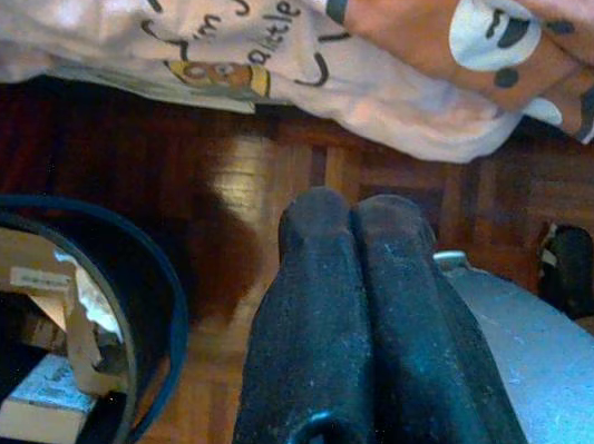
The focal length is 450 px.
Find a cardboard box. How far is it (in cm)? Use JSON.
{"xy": [47, 412], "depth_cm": 48.1}
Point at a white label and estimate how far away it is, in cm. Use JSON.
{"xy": [29, 278], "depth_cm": 52.4}
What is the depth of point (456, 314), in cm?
6.2
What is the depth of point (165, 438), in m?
0.701
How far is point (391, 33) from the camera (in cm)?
22.9
